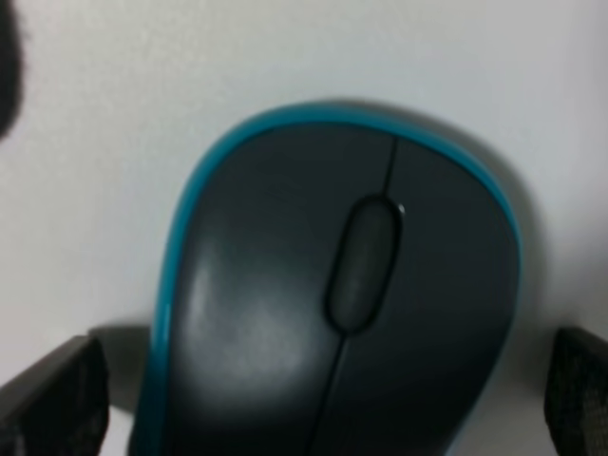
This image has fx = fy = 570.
Calculate the tool-frame translation, excluding approach, that aligns the gripper with the mouse.
Options: 0.1 centimeters to the right / 3.5 centimeters up | 0.1 centimeters to the right / 3.5 centimeters down
0.1 centimeters to the right / 3.5 centimeters up
